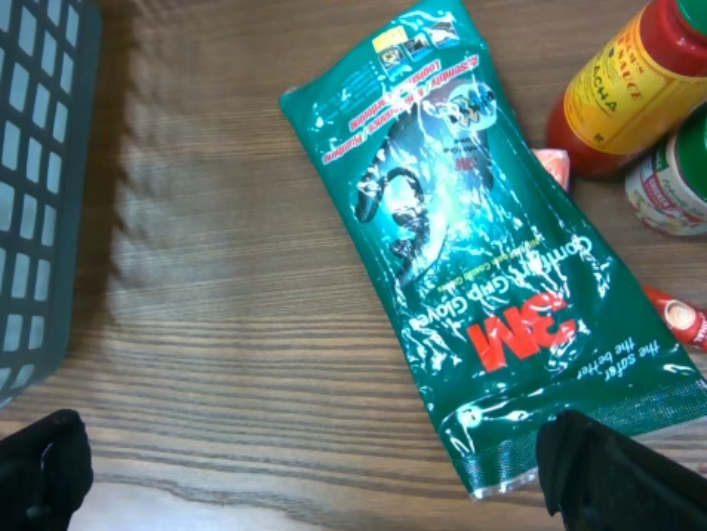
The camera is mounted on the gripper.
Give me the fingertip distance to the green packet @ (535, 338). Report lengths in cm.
21.4 centimeters
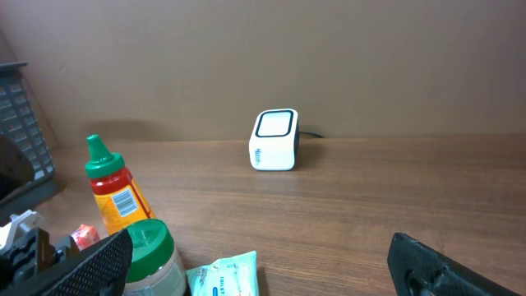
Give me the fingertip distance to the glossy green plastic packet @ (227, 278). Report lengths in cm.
20.3 centimeters
